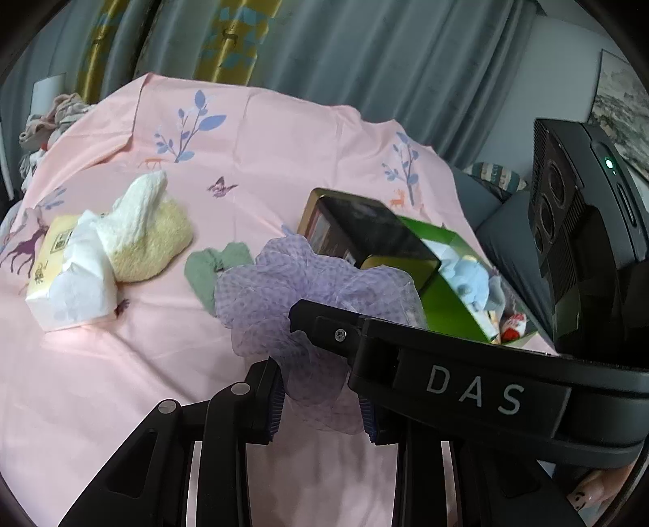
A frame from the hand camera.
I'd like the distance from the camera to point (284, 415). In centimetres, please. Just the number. 17.2
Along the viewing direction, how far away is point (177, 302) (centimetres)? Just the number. 21.5
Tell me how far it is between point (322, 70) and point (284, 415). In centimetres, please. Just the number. 111.0
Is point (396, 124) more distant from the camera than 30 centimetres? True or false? true
